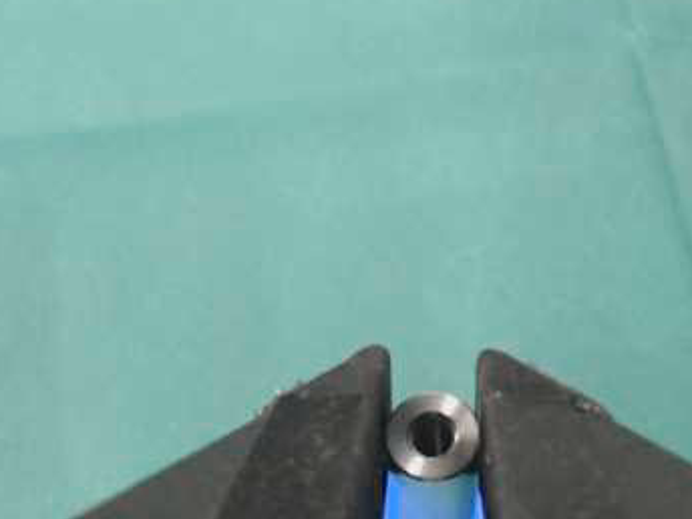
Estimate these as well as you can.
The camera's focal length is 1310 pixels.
<question>Find the depth of the spot at pixel (344, 264). Report lengths in centimeters. Number only.</question>
<answer>33</answer>
<question>Distance from camera to the spot at pixel (129, 497): does it exceed 5 cm?</question>
<answer>yes</answer>
<question>Please determine how far apart the shaft at (435, 439) and the spot at pixel (129, 497) are. Report lengths in centimeters. Number only.</question>
<answer>5</answer>
<question>How far back from the lens is the shaft at (435, 439)? Report lengths in centimeters. Number only.</question>
<answer>15</answer>
<question>Checking: how far is the spot at pixel (316, 192) from my camera right now? Report lengths in centimeters. Number only.</question>
<answer>34</answer>
<question>Find the distance between the spot at pixel (288, 113) and the camera. Report lengths in centimeters. Number only.</question>
<answer>36</answer>
